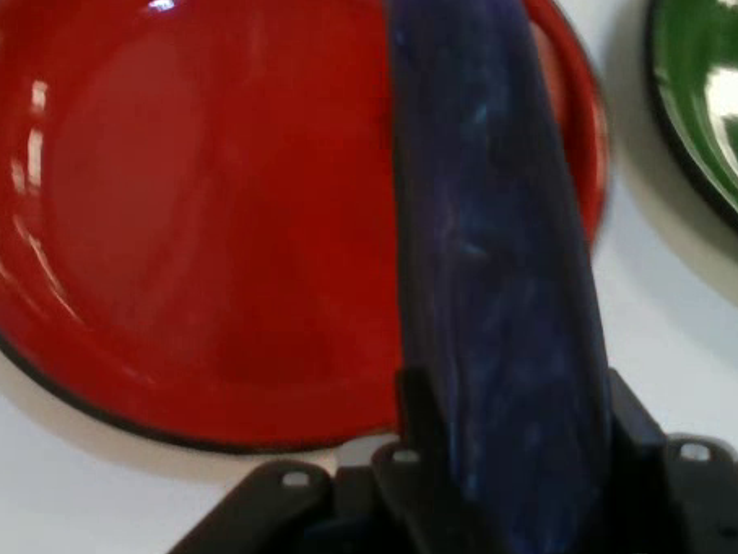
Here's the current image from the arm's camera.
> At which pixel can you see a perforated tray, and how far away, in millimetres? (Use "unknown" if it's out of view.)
unknown
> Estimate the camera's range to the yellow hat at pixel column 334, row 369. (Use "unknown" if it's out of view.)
unknown
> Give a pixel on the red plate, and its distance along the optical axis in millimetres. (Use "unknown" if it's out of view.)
column 186, row 189, 373 millimeters
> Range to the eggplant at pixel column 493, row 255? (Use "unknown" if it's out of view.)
156 millimeters
